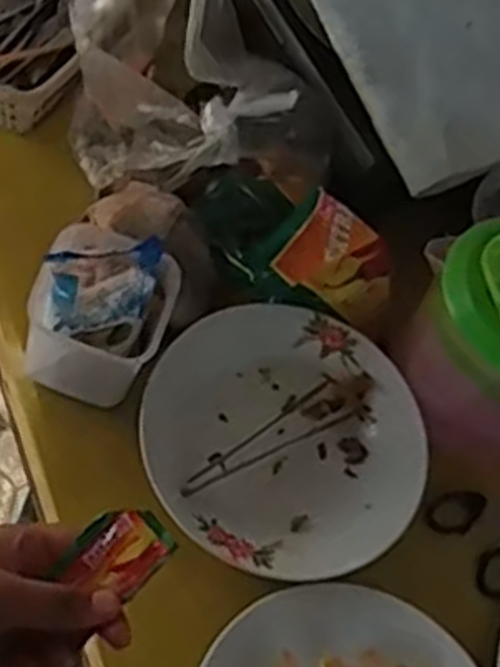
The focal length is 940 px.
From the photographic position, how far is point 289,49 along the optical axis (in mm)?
831

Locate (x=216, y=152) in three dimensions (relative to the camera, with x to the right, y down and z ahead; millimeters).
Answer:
(-25, -133, 687)

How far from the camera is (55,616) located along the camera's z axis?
0.435m

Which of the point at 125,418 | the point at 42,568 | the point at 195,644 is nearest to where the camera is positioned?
the point at 42,568

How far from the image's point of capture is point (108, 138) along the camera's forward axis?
80.5 centimetres

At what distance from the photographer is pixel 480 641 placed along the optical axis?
697 mm

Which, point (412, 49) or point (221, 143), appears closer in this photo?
point (221, 143)

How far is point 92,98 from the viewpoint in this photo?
0.798 m

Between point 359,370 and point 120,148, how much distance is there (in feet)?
0.891

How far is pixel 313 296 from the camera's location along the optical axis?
2.455 feet

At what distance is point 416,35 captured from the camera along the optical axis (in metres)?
0.764

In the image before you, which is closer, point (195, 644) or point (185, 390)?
point (195, 644)

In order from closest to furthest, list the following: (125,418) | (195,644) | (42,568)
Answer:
(42,568)
(195,644)
(125,418)

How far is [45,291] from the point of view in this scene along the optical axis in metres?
0.632

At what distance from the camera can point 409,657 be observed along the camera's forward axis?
0.660 meters

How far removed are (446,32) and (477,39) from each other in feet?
0.087

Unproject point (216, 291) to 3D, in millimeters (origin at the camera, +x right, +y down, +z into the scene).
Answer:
(-27, -33, 743)

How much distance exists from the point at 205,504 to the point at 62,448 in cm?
14.8

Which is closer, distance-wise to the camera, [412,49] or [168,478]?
[168,478]

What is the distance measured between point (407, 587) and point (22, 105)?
0.484 metres

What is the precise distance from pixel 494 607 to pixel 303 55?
18.25 inches

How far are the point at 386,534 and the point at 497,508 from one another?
11.6 cm

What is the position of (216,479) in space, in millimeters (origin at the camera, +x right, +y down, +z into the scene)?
(-25, 103, 680)
